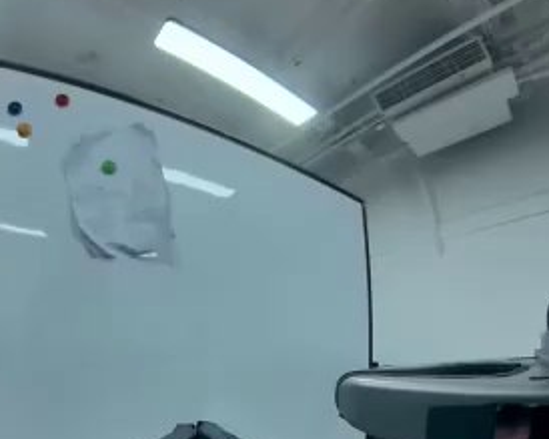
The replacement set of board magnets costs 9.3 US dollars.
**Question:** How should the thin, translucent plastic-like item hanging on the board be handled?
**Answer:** Grasp it gently to avoid tearing.

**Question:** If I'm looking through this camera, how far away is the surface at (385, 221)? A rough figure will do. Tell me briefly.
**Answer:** The depth is 3309 millimetres.

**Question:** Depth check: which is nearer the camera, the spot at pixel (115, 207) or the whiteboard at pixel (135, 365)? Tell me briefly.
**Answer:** It looks like the whiteboard is nearer.

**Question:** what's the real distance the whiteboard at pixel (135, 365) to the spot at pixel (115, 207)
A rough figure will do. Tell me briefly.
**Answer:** 337 millimetres or so.

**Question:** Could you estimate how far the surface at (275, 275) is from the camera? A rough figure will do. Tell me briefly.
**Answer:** Looks like 815 millimetres.

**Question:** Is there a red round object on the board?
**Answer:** Yes, there is.

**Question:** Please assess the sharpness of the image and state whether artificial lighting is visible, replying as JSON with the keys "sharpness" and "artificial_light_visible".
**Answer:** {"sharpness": "somewhat soft", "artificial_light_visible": true}

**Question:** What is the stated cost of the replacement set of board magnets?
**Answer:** The replacement set of board magnets costs 9.3 US dollars.

